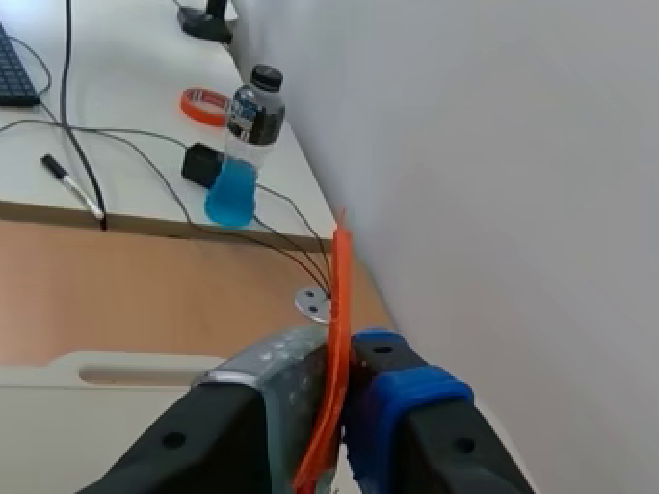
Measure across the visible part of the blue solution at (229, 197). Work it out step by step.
Physical size ≈ 9.1 cm
Edges: (228, 226), (232, 159)
Size in pixels = √((232 − 228)² + (226 − 159)²) = 67 px
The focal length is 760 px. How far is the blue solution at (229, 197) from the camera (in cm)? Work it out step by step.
Distance from the camera = focal length × physical size / size in pixels = 760 × 9.1 / 67 = 103.2 cm
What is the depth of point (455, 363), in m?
0.923
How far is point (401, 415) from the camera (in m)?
0.102
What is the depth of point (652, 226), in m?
0.673
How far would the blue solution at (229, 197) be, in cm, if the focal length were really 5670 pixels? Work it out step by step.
Distance from the camera = focal length × physical size / size in pixels = 5670 × 9.1 / 67 = 770.1 cm
